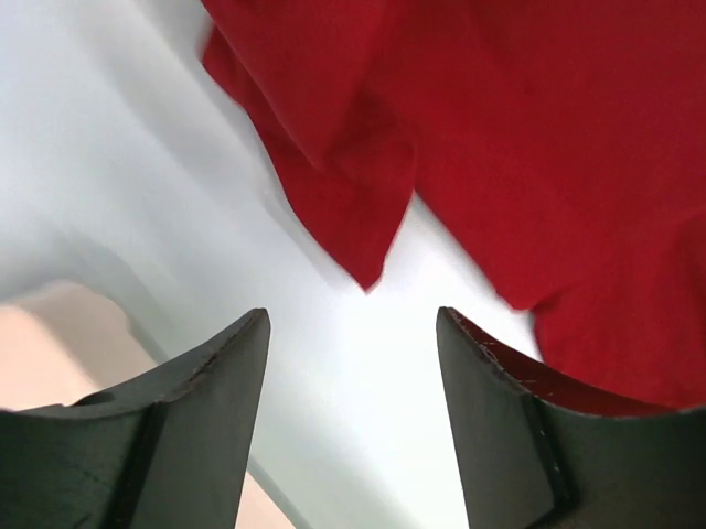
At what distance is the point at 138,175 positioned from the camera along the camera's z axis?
20.6cm

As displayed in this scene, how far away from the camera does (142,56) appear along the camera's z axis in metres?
0.190

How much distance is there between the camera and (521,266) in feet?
0.712

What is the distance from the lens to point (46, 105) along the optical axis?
0.197 meters

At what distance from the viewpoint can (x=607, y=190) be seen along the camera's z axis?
204mm

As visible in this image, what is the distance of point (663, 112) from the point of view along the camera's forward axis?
0.635 feet

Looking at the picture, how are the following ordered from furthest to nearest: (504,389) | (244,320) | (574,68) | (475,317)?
(475,317), (574,68), (244,320), (504,389)

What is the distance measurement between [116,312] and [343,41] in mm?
162

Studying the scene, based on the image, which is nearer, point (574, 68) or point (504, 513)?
point (504, 513)

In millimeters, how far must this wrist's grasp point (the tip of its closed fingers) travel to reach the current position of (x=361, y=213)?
73

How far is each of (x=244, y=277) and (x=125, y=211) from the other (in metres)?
0.066

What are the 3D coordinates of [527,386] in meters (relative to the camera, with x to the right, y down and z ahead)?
(0.033, 0.022, 0.082)

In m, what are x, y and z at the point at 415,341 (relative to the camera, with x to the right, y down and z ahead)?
(0.031, 0.039, 0.232)

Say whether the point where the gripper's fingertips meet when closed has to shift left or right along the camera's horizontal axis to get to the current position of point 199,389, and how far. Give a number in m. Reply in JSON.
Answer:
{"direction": "left", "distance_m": 0.029}

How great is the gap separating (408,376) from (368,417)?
35 millimetres

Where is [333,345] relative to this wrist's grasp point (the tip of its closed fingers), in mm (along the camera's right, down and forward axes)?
(-11, 24, 84)

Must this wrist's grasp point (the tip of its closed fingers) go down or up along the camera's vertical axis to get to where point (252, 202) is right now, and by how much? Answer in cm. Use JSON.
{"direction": "up", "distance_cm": 5.0}

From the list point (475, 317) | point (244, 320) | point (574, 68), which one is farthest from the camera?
point (475, 317)

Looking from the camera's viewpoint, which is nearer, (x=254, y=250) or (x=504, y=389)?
(x=504, y=389)

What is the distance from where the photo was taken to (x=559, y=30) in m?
0.183

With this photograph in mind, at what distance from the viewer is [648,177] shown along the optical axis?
203 mm

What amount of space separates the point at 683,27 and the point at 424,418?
225mm

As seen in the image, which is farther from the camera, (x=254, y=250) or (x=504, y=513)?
(x=254, y=250)

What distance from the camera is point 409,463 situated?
0.850 feet

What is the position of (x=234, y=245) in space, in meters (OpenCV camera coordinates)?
(-0.061, -0.011, 0.216)

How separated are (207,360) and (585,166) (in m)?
0.188

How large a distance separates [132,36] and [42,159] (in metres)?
0.074
